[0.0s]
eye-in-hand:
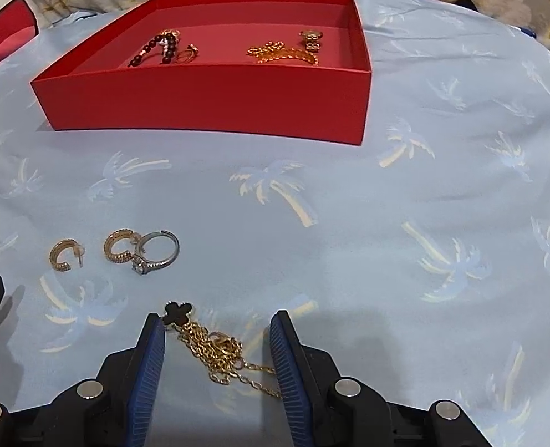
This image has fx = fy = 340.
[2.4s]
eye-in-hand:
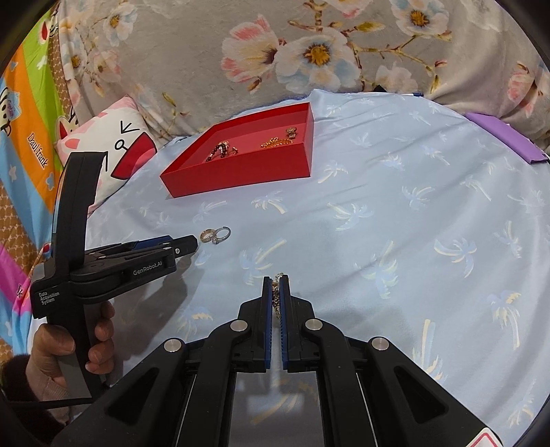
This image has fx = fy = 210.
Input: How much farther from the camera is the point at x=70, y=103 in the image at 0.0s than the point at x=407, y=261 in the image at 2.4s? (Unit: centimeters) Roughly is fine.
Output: 6cm
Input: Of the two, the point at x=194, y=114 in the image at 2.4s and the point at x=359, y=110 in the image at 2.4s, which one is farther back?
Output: The point at x=194, y=114 in the image at 2.4s
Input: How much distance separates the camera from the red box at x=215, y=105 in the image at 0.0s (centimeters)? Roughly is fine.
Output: 20cm
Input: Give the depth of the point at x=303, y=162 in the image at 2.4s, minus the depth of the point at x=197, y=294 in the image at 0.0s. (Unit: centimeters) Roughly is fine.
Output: 12cm
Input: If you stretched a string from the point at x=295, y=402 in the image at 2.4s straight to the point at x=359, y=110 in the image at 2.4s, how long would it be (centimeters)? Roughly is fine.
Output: 49cm
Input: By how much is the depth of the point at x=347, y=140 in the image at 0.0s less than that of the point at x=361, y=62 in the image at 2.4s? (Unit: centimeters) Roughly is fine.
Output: 19cm
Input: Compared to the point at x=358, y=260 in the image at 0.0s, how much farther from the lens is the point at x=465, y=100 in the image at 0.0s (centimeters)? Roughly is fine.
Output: 11cm
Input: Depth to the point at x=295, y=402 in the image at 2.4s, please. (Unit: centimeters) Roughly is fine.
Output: 10cm
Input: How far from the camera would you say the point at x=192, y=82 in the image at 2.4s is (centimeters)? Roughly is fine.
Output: 49cm
